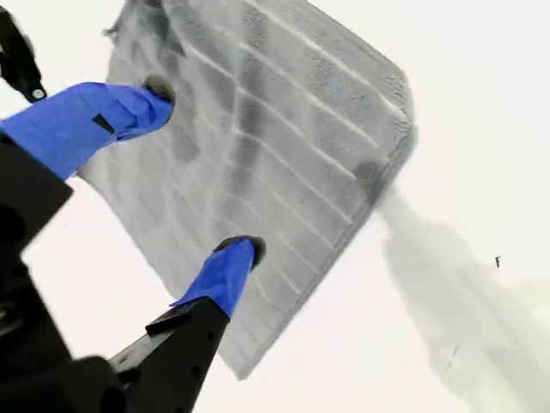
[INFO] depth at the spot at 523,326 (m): 0.187
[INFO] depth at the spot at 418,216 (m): 0.211
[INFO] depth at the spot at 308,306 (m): 0.273
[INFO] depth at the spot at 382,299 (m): 0.235
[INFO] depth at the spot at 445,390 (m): 0.220
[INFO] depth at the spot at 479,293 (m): 0.198
